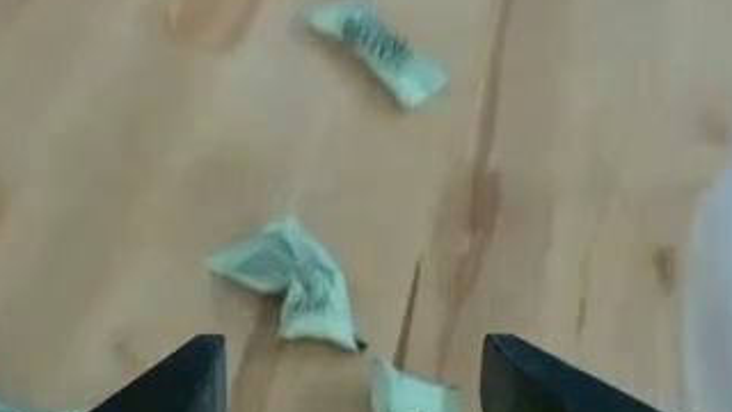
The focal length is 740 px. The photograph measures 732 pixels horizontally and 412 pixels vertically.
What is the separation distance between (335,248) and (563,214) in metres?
0.085

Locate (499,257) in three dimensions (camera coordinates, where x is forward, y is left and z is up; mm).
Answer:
(255, -44, -18)

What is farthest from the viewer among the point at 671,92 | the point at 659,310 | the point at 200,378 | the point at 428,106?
the point at 671,92

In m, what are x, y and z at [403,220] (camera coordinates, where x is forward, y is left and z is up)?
(0.257, -0.012, -0.005)

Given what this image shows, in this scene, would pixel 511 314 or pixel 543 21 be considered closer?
pixel 511 314

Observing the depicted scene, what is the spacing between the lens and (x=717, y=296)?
0.262 metres

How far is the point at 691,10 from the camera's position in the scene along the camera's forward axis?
359 millimetres

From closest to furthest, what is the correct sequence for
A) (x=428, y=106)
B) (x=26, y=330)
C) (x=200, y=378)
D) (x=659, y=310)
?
(x=200, y=378) → (x=26, y=330) → (x=659, y=310) → (x=428, y=106)

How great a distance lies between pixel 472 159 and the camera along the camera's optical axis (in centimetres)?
27.9

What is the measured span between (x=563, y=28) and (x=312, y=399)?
205 millimetres

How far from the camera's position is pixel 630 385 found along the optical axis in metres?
0.236

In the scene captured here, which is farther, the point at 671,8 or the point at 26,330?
the point at 671,8

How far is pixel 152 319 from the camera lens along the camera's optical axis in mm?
218

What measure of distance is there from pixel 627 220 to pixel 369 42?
11.8 cm

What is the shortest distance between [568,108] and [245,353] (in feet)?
0.543

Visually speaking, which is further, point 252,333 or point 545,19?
point 545,19

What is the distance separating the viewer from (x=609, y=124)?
303mm

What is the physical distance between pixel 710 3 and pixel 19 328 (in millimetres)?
330

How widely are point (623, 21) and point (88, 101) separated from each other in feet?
0.762

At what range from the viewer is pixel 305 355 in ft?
0.725

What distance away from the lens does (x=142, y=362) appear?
0.688ft

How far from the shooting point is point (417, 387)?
0.214 metres

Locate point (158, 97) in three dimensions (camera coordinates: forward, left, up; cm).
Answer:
(27.0, 7.6, 4.0)
